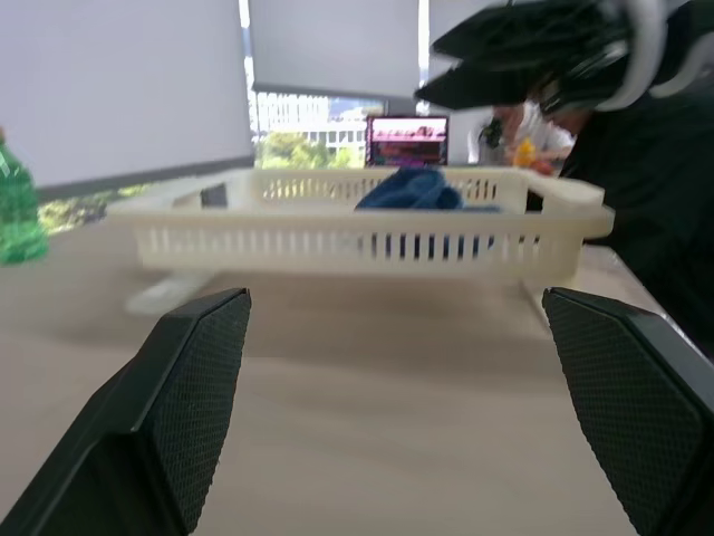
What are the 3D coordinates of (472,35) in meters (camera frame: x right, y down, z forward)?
(0.064, -0.130, 0.241)

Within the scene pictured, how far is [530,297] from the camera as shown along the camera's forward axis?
35.5 cm

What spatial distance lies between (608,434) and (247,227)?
0.784 ft

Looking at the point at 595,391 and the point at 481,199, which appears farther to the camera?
the point at 481,199

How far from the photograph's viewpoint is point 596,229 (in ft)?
0.831

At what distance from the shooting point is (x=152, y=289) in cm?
36.5

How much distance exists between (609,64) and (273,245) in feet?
0.735

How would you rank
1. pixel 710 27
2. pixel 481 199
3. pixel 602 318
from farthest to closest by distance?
1. pixel 481 199
2. pixel 710 27
3. pixel 602 318

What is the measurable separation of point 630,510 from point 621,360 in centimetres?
2.4

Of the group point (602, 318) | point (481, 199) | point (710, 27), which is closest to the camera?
point (602, 318)

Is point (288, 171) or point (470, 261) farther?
point (288, 171)

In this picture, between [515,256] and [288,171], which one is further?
[288,171]

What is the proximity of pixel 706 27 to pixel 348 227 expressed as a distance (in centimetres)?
22.4

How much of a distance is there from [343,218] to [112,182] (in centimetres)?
72.9

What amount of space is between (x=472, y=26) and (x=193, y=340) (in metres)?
0.240

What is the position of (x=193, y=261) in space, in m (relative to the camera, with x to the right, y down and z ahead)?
(-0.115, -0.005, 0.308)

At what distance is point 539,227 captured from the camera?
25.3 centimetres

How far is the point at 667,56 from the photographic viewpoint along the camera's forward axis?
24.6cm

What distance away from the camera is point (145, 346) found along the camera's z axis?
7.0 cm

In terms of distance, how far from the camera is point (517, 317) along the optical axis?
0.324 meters

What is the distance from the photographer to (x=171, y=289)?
1.178 ft

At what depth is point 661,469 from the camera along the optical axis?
0.209 ft

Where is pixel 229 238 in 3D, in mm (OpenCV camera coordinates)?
(-83, -20, 286)
